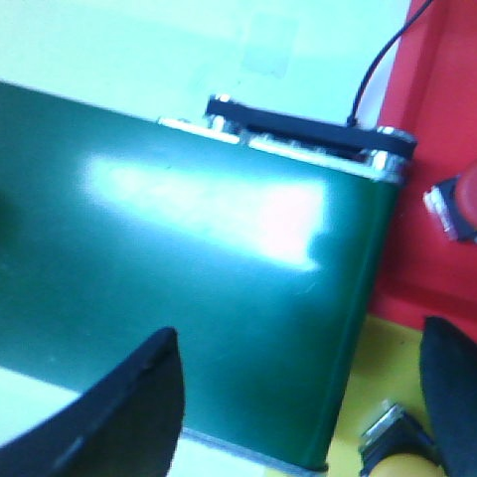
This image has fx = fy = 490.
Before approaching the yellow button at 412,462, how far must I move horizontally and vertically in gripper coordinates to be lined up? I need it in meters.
You'd move 0.05m to the right and 0.11m down.
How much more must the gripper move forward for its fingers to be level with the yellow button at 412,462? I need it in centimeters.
Roughly 8cm.
